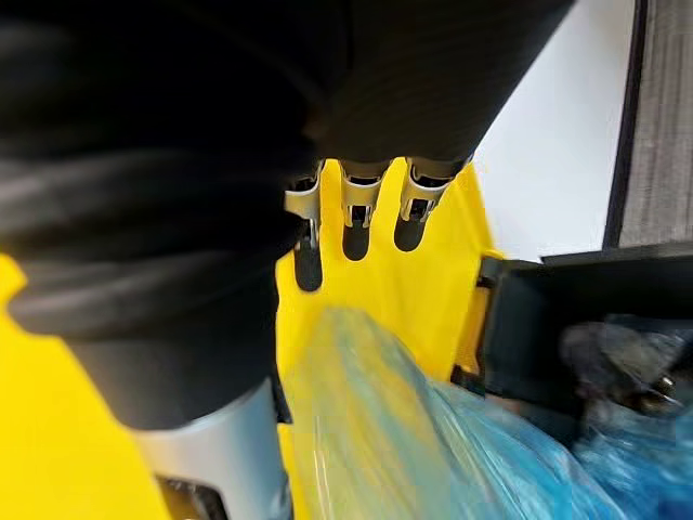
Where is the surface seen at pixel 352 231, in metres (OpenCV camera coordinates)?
(0.008, -0.022, 0.168)

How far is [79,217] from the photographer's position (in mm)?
40

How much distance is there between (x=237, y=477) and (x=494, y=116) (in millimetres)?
95

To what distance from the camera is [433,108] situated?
65 mm

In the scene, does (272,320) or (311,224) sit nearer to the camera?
(272,320)

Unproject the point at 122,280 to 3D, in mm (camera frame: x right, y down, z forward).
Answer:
(-30, 1, 45)

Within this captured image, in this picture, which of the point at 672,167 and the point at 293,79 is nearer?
the point at 293,79

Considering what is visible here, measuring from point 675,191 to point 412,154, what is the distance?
63.4 cm

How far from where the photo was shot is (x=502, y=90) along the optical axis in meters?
0.064

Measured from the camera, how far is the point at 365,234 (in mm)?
172

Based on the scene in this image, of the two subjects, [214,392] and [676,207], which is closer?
[214,392]

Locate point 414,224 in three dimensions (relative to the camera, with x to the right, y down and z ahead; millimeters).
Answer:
(38, -24, 163)

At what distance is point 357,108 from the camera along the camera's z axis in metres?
0.061

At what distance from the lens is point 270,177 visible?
0.054 meters

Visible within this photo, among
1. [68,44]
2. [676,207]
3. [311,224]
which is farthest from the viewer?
[676,207]

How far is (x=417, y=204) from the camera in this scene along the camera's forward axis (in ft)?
0.483

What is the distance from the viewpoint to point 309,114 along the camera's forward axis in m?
0.055

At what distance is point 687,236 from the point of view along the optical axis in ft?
1.464

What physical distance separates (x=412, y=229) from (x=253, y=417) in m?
0.126

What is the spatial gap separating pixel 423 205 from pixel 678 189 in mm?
580

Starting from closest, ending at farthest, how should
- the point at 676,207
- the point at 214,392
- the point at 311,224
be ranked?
the point at 214,392, the point at 311,224, the point at 676,207

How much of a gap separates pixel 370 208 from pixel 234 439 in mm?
117

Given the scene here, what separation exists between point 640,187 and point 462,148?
0.637m
